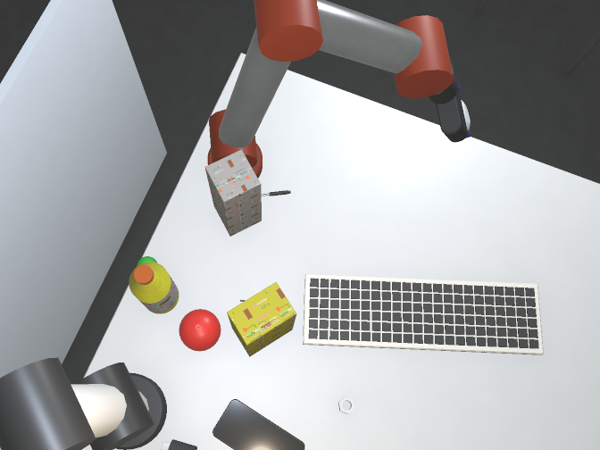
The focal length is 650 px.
> How far back from the lens is the keyboard at [421, 314] (cm)?
118.7 cm
> Pixel [475, 69]: less than 110 cm from camera?
No
> how far away is the keyboard at [421, 314] from the box at [235, 192]
I need it in cm.
41.7 cm
> please estimate depth for the bottle at [154, 287]
I need it in cm.
104.4 cm
> Let me know how far beyond pixel [57, 449] pixel [579, 6] sits along the viewing direction. I need it in cm.
170.3 cm
> I'd like the distance from the camera to the phone at [252, 430]. I need it in cm.
112.0 cm
> For this image, determine the depth of pixel [437, 300]. I need it in cm.
119.7 cm
> I'd like the distance from the camera to the box at [235, 192]. I need it in cm.
104.6 cm
